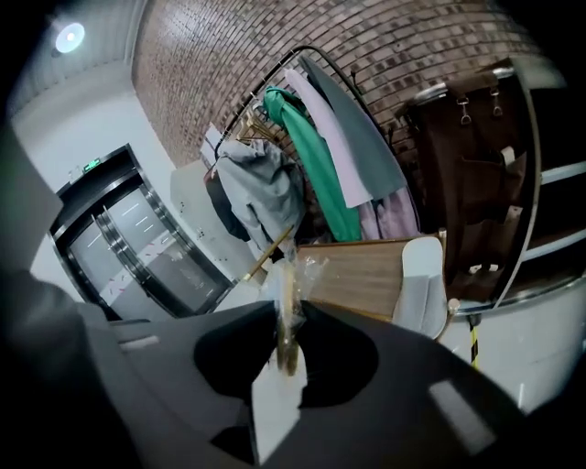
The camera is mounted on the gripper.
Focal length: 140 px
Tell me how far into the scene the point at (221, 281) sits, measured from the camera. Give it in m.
2.169 meters
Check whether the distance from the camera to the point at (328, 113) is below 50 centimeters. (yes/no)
yes
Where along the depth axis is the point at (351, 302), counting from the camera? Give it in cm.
36.6 centimeters
